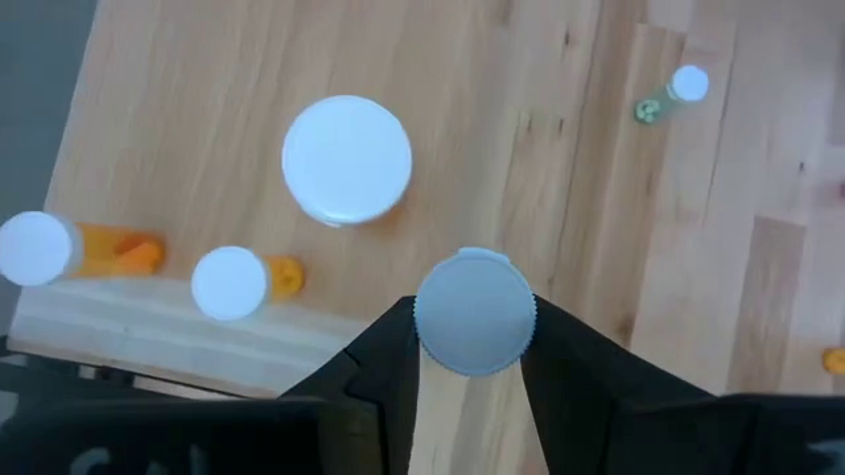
The physical width of the white cap located at (347,144) comes out to 4.5 centimetres.
The segment joining the white-capped orange bottle located at (54,248) and the white cap located at (347,144) has a length of 11.1 centimetres.
The white-capped orange bottle located at (54,248) is at a depth of 15.0 centimetres.
